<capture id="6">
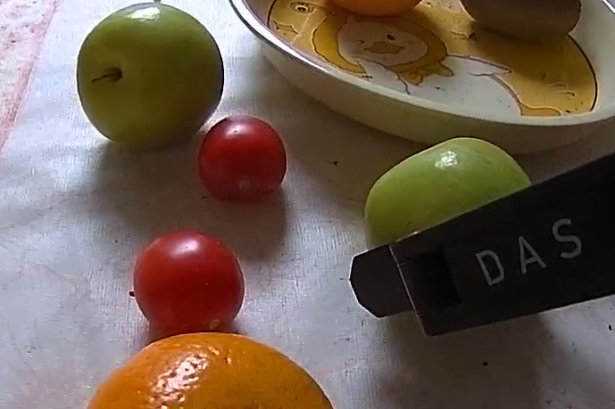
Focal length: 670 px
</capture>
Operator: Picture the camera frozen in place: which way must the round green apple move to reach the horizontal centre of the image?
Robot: right
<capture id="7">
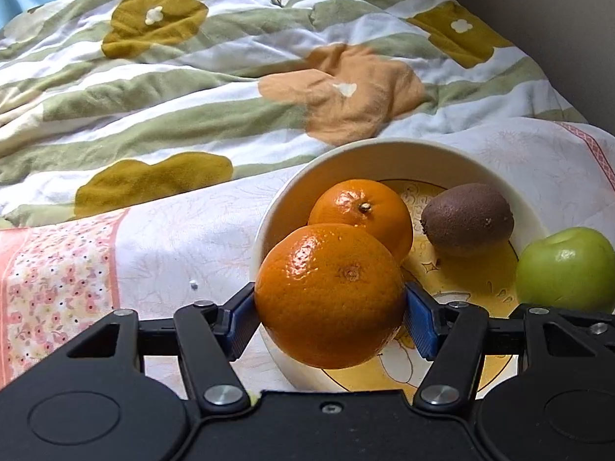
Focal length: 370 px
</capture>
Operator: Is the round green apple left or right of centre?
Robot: right
